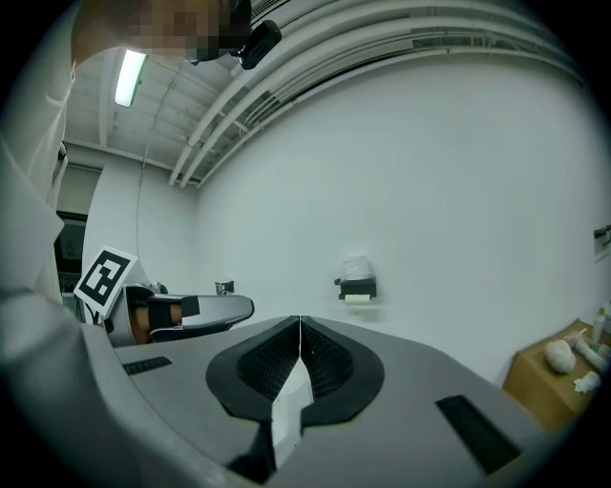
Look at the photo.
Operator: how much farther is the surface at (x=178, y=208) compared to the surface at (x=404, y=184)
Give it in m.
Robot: 1.160 meters
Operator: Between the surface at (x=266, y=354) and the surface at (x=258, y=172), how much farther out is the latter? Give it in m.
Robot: 1.060 meters
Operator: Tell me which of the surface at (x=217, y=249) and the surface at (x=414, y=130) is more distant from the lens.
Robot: the surface at (x=217, y=249)
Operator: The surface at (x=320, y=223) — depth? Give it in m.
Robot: 0.764 meters
